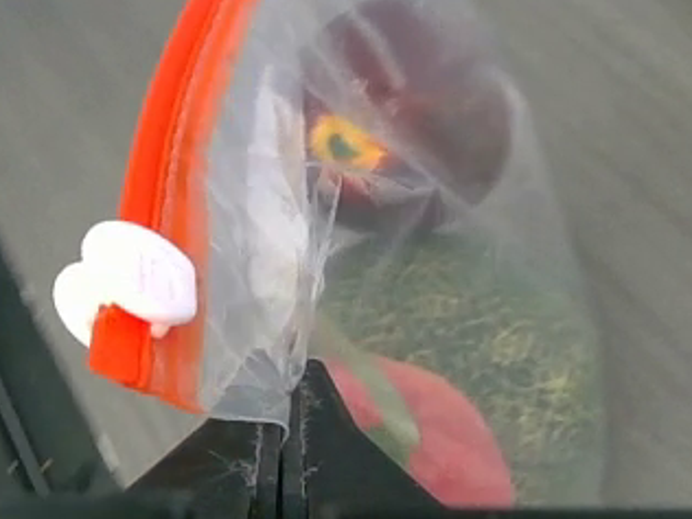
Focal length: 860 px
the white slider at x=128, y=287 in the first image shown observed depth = 10.1 centimetres
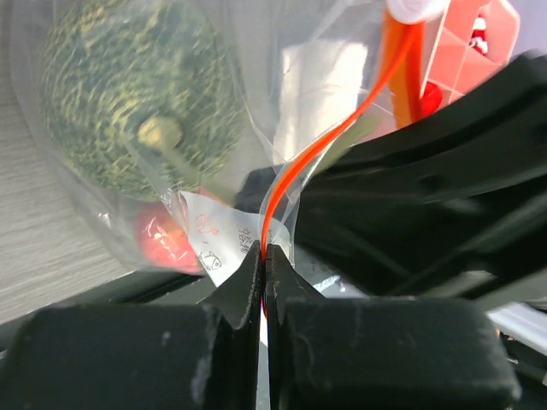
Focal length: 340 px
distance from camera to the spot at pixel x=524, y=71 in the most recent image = 10.8 centimetres
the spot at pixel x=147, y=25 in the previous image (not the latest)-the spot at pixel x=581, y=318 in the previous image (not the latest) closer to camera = The spot at pixel x=581, y=318 in the previous image (not the latest)
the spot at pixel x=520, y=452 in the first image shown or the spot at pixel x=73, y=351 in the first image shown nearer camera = The spot at pixel x=520, y=452 in the first image shown
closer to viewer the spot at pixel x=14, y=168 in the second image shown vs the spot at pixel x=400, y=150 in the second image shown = The spot at pixel x=400, y=150 in the second image shown
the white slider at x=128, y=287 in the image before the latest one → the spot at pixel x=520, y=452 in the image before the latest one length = 25.6 centimetres
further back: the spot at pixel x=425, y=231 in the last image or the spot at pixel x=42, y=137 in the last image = The spot at pixel x=42, y=137 in the last image
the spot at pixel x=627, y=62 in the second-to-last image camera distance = 42.8 centimetres
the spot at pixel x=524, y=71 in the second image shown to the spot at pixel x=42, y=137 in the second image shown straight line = 28.3 centimetres
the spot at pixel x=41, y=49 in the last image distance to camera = 22.4 centimetres
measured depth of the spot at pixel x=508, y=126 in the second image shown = 10.2 centimetres
